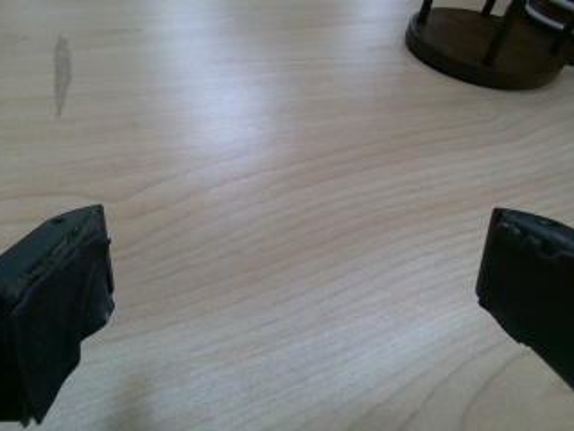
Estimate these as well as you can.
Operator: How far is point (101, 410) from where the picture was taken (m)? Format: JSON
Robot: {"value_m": 0.102}
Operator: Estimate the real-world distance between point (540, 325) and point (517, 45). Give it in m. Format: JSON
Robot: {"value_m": 0.275}
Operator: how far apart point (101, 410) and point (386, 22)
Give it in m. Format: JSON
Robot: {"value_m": 0.331}
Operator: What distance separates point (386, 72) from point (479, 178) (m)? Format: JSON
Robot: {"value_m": 0.103}
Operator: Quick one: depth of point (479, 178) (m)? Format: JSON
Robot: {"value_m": 0.197}
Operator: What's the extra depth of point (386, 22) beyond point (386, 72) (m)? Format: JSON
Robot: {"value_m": 0.061}
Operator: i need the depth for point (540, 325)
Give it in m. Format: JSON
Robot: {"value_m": 0.080}
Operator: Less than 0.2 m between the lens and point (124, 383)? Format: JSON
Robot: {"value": true}
